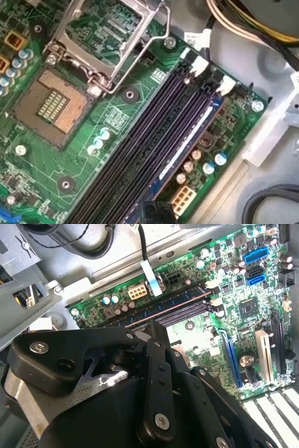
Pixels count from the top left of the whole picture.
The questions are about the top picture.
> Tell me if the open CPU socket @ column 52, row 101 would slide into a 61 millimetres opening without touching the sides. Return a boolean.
True
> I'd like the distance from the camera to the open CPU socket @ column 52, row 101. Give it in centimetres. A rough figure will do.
The open CPU socket @ column 52, row 101 has a depth from the camera of 22 centimetres.
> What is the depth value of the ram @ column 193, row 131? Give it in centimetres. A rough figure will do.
The ram @ column 193, row 131 is at a depth of 21 centimetres.
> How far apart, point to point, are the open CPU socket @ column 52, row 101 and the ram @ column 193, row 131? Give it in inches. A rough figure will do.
A straight line from the open CPU socket @ column 52, row 101 to the ram @ column 193, row 131 would be 4 inches long.
